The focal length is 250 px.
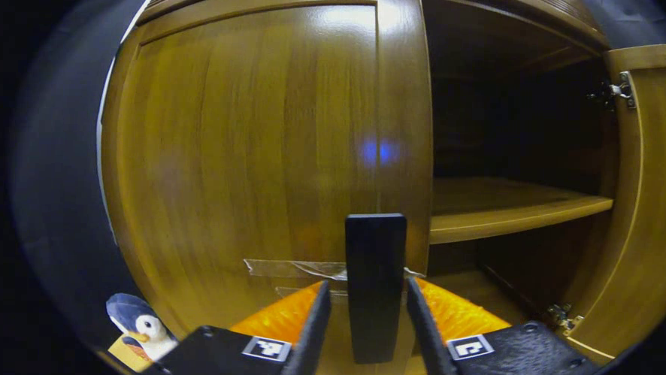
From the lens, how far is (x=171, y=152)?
0.139 m

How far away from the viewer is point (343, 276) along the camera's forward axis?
0.475 ft

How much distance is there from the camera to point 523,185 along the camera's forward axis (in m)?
0.273

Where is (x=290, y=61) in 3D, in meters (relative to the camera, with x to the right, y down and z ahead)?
(-0.029, -0.085, 0.126)

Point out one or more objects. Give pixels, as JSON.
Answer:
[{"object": "penguin toy", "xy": [139, 328]}]

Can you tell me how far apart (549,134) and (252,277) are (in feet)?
1.368

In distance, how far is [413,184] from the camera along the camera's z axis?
0.422 feet

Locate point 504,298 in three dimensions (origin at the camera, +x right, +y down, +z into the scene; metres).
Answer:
(0.327, 0.262, 0.340)

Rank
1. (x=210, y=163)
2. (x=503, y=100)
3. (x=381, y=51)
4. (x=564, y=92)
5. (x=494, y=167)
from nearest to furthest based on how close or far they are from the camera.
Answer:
(x=381, y=51) < (x=210, y=163) < (x=564, y=92) < (x=503, y=100) < (x=494, y=167)

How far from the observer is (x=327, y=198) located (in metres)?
0.140

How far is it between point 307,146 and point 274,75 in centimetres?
5.4

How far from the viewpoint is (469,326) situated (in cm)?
7.1

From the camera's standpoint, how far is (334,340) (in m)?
0.156

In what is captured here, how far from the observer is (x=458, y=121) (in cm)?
43.9

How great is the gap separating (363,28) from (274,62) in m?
0.060

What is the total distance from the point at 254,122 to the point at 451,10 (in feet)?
0.626

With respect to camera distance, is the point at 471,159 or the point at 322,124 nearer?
the point at 322,124

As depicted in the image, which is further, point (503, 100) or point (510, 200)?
point (503, 100)
